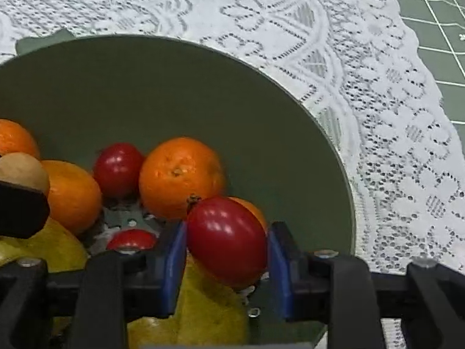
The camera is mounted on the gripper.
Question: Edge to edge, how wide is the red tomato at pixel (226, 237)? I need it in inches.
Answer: 1.3

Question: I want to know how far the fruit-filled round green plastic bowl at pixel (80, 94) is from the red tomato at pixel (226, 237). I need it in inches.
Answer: 5.6

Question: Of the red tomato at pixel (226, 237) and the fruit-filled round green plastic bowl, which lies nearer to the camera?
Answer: red tomato

